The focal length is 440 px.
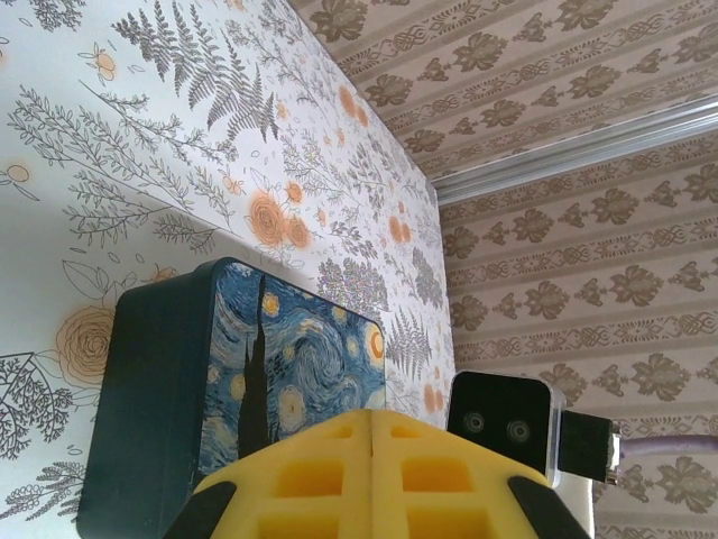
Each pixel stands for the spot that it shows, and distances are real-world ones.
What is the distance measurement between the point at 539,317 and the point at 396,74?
45.3cm

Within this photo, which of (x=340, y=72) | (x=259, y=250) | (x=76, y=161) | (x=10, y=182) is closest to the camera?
(x=10, y=182)

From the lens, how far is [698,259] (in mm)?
649

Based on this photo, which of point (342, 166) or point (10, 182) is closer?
point (10, 182)

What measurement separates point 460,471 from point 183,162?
283 mm

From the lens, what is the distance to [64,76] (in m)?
0.231

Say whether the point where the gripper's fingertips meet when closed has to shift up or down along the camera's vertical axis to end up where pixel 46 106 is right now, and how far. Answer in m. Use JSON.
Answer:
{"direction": "up", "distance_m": 0.118}

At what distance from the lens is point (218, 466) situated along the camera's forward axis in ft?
0.585

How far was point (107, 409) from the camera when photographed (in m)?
0.208

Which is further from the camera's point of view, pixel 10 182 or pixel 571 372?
pixel 571 372

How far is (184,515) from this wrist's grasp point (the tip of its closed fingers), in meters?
0.045

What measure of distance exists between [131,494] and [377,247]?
0.406 meters

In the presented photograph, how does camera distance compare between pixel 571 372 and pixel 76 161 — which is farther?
pixel 571 372

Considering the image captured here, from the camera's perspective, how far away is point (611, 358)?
668 mm

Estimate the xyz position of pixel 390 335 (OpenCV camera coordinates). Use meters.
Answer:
(0.034, 0.079, 0.533)

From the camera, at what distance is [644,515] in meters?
0.596

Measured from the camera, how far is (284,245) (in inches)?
14.85

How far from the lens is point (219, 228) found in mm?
312

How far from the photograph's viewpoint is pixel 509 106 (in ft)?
2.268

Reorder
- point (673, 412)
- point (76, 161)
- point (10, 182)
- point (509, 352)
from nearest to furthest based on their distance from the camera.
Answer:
point (10, 182)
point (76, 161)
point (673, 412)
point (509, 352)

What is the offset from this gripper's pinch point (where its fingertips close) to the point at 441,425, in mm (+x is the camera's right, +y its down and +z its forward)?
(111, 187, 531)

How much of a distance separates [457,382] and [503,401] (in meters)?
0.021

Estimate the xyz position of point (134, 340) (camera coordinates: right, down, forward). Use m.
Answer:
(-0.113, 0.035, 0.214)

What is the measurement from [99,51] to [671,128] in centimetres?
80.4

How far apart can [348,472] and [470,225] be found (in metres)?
0.823

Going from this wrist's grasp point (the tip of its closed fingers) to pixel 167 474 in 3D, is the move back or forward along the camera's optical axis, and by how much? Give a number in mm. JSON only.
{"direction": "forward", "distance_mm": 80}

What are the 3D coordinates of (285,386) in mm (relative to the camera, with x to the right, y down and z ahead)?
(-40, 60, 225)
